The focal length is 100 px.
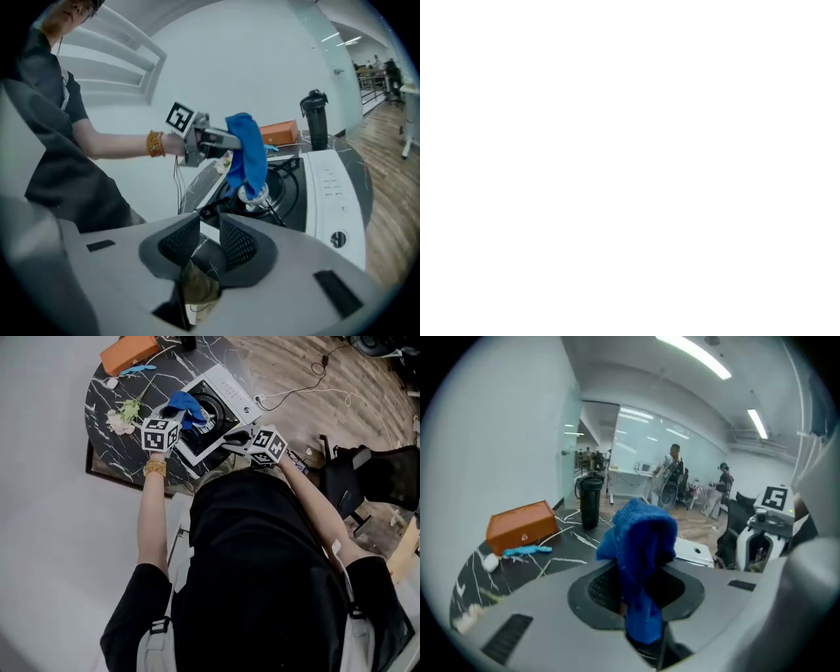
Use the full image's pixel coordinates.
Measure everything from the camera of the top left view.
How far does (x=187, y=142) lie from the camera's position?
0.666 feet

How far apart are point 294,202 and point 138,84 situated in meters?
1.658

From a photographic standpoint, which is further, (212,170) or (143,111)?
(143,111)

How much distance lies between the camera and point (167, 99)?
3.013 feet

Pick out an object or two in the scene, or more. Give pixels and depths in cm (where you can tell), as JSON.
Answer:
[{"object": "black bottle", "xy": [317, 122]}, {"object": "cloth", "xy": [246, 157], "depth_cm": 21.0}]

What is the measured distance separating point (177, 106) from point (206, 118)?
7.9 centimetres

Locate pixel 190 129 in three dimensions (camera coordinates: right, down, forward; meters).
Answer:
(-0.041, -0.073, 0.189)

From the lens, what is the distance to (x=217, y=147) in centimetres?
24.6

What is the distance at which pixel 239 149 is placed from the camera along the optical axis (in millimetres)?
218

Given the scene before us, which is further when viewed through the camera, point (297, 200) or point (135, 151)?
point (135, 151)

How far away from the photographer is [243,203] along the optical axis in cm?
19.8

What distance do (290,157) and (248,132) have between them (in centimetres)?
13.7

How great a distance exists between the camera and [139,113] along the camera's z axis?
88.5 centimetres

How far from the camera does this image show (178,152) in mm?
248

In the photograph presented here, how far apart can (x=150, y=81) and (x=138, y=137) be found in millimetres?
1190

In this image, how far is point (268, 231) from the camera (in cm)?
6.1

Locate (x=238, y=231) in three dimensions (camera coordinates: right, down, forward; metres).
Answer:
(0.024, 0.057, 0.074)

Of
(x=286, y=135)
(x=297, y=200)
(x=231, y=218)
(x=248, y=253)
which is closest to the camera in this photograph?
(x=248, y=253)
